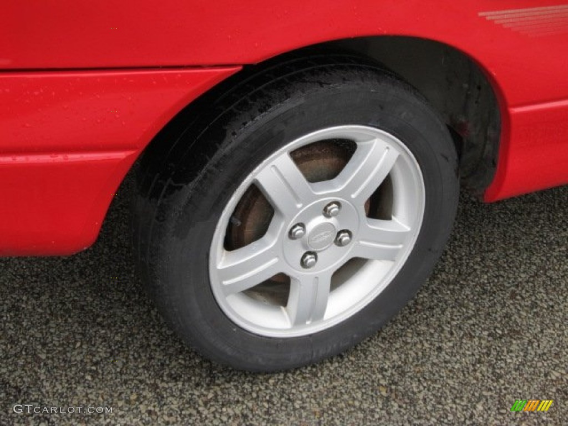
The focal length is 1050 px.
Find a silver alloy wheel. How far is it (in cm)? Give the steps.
Position in the image: (321, 236)
Edges: (231, 320), (410, 152)
Span in the image = √((410 - 231)² + (320 - 152)²) = 245 px
Physical span ≈ 41.9 cm
Distance from the camera = focal length · physical span / span in the image = 1050 · 41.9 / 245 = 179.6 cm
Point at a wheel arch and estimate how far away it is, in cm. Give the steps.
Position in the image: (429, 78)
Edges: (205, 92), (503, 110)
Span in the image = √((503 - 205)² + (110 - 92)²) = 299 px
Physical span ≈ 54.5 cm
Distance from the camera = focal length · physical span / span in the image = 1050 · 54.5 / 299 = 191.4 cm
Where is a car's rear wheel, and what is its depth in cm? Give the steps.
Position in the image: (297, 212)
Edges: (165, 314), (430, 108)
Span in the image = √((430 - 165)² + (314 - 108)²) = 336 px
Physical span ≈ 56.4 cm
Distance from the camera = focal length · physical span / span in the image = 1050 · 56.4 / 336 = 176.2 cm
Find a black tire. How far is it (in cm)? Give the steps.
Position in the image: (234, 152)
Edges: (152, 293), (413, 89)
Span in the image = √((413 - 152)² + (293 - 89)²) = 331 px
Physical span ≈ 52.9 cm
Distance from the camera = focal length · physical span / span in the image = 1050 · 52.9 / 331 = 167.8 cm
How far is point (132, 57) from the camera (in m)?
1.466
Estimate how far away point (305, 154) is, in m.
1.762
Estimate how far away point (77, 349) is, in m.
1.936
